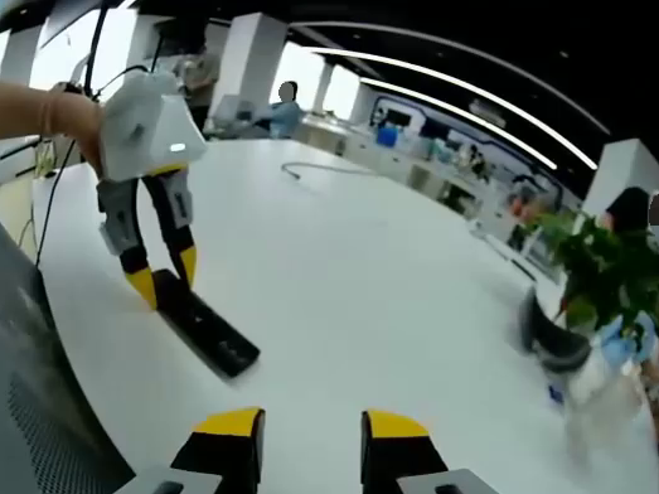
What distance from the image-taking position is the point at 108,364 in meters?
0.149

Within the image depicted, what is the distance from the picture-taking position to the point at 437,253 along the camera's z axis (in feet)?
1.802

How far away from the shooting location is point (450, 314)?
0.364 meters

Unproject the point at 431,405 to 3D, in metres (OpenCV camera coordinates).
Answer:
(0.105, 0.152, 0.217)

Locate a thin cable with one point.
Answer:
(301, 164)

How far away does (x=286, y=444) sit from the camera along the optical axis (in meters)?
0.153

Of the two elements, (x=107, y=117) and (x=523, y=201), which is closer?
(x=107, y=117)

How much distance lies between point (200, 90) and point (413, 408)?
2726 mm

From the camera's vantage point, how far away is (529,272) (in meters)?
0.703

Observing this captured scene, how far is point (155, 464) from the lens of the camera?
103 millimetres

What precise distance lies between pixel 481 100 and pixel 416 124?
1.610 m

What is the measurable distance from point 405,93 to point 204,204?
589.2cm

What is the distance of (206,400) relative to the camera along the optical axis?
0.162 metres

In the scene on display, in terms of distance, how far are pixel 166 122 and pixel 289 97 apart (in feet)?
8.561

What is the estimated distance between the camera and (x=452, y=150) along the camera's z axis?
4.585 metres

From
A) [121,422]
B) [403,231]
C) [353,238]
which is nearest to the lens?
[121,422]

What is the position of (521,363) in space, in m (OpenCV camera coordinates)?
(0.308, 0.168, 0.311)

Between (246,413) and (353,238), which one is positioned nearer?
(246,413)
